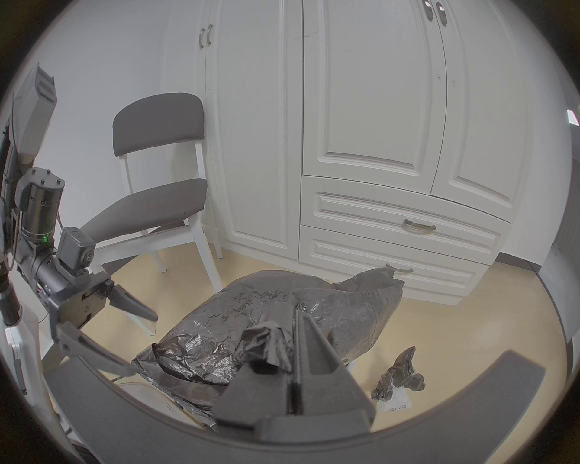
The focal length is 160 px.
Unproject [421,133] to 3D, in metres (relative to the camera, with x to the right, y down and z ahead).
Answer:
(0.344, -0.259, 0.292)

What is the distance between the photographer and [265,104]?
1.330 ft

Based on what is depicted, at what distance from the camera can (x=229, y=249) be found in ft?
2.760

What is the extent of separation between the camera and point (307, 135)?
1.363 feet

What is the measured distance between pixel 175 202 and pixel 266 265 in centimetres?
53.1

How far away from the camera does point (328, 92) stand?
13.10 inches

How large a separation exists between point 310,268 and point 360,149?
1.646 feet

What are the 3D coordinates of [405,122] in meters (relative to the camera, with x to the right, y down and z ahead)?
(0.300, -0.285, 0.297)

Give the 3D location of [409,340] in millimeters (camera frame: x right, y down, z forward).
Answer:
(426, 387, 402)

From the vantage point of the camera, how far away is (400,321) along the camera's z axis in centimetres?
47.5

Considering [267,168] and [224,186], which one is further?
[224,186]

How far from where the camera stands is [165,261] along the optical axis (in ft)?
2.421

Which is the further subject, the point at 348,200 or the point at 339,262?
the point at 339,262

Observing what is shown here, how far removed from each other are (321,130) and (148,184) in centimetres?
101.9

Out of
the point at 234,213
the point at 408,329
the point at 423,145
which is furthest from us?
the point at 234,213

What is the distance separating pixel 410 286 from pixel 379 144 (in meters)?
0.539

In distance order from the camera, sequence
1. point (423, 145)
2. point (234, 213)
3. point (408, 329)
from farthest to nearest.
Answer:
point (234, 213) → point (408, 329) → point (423, 145)

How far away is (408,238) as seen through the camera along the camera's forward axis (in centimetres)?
44.0

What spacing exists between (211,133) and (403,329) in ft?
3.475

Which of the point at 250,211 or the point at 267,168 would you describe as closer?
the point at 267,168

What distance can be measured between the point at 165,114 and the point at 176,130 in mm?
81

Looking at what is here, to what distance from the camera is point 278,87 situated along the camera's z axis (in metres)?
0.365

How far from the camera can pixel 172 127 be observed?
1.397 feet
